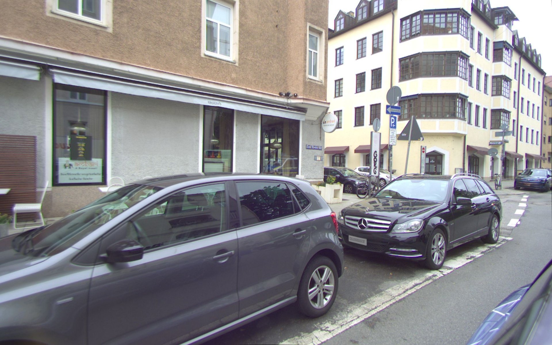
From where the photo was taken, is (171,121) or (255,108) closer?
(171,121)

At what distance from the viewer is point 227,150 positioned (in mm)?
10193

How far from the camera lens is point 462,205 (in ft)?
16.5

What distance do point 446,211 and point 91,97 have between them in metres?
8.77

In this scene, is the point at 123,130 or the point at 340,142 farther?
the point at 340,142

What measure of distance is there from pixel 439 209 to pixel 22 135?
27.7 feet

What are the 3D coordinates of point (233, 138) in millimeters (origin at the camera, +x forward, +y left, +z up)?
(9783, 1330, 1025)

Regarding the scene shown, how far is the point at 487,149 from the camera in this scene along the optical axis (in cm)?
2501

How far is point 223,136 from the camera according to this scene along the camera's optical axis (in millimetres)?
10320

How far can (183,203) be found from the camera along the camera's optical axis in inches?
134

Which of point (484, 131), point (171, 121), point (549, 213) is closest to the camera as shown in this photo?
point (171, 121)

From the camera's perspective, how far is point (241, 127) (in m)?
10.0

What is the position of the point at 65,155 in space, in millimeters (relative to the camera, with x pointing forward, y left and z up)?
(7363, 5339, 345)

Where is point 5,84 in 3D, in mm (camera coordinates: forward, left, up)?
(6266, 5869, 1782)

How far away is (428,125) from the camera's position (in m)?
22.6

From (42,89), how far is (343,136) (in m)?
25.9

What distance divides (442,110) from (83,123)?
24210 millimetres

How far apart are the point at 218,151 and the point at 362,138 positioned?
67.5ft

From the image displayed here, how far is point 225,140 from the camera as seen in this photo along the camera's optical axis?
10.3 metres

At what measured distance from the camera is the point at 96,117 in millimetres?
7851

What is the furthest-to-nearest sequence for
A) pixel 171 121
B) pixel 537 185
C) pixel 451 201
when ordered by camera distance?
1. pixel 537 185
2. pixel 171 121
3. pixel 451 201

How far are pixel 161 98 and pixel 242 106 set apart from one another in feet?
8.58
